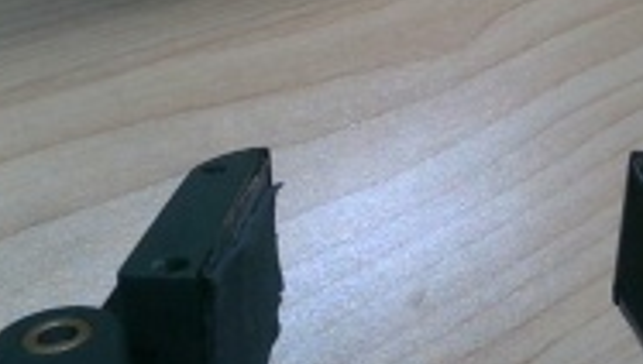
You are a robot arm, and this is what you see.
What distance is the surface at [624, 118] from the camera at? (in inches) 6.6in.
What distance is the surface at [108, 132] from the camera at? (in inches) 5.7in.
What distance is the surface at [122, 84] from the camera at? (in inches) 5.9in.
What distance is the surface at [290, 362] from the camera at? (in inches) 5.1in.
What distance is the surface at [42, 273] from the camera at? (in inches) 5.1in.
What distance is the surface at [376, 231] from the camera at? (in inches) 5.7in.
